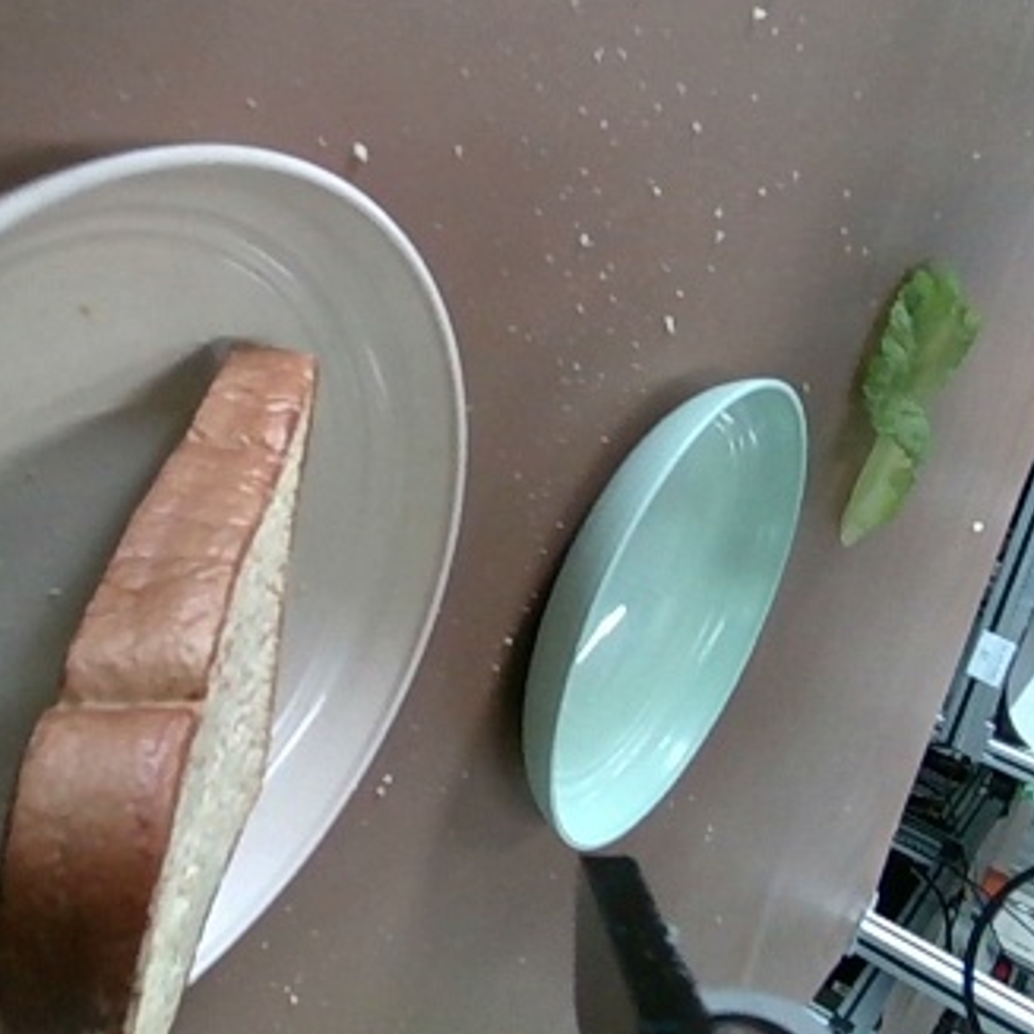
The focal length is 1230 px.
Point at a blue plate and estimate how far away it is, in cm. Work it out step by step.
Pixel: (675, 564)
Edge pixels: (561, 833), (756, 380)
Span in the image = sqrt((756 - 561)^2 + (833 - 380)^2) = 493 px
Physical span ≈ 19.2 cm
Depth = focal length * physical span / span in the image = 1230 * 19.2 / 493 = 47.9 cm
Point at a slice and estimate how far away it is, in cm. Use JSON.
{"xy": [140, 779], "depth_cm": 15.0}
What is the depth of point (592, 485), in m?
0.440
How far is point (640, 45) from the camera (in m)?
0.362
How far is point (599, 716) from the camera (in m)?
0.504
